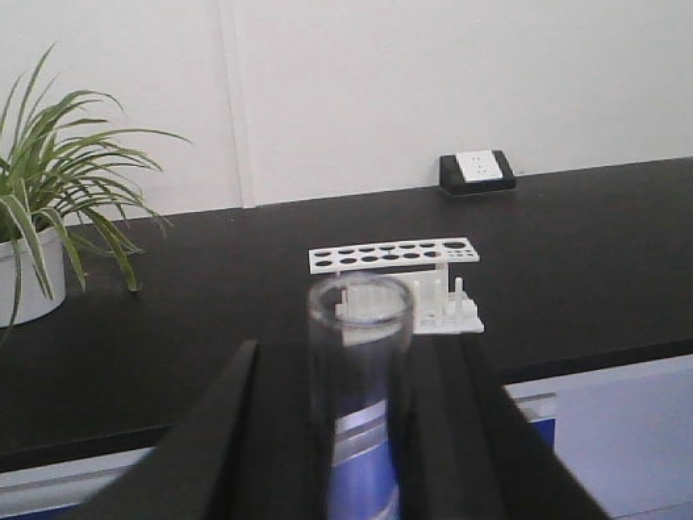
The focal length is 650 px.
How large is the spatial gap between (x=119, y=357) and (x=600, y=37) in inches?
46.17

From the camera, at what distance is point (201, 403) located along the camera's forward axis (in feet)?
0.312

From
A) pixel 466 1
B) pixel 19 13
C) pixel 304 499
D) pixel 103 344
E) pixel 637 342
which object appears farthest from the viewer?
pixel 466 1

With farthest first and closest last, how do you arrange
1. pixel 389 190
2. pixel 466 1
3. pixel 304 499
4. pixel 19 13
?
pixel 389 190
pixel 466 1
pixel 19 13
pixel 304 499

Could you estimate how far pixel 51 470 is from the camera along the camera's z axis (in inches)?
27.60

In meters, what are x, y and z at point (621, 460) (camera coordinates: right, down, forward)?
(0.557, 0.404, 1.344)

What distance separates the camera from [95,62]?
3.968 ft

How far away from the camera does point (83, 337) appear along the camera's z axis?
0.882 meters

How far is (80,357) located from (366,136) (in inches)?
29.86

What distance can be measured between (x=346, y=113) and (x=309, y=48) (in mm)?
153

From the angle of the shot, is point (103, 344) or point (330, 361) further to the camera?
point (103, 344)

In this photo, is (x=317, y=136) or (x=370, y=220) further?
(x=317, y=136)

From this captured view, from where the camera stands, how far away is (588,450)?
131.5 cm

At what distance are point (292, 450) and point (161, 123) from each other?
127.5 centimetres

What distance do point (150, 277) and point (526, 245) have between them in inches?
24.44

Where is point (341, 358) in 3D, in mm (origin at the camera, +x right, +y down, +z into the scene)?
(-1, 14, 96)

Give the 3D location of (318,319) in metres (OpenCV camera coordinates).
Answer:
(-0.004, 0.009, 0.100)

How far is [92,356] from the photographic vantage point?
0.836 metres

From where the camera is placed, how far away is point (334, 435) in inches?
3.90

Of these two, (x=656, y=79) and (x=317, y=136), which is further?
(x=656, y=79)

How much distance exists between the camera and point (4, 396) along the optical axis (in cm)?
76.4

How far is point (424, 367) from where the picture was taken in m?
0.102

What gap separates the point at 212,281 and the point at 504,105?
0.769 m
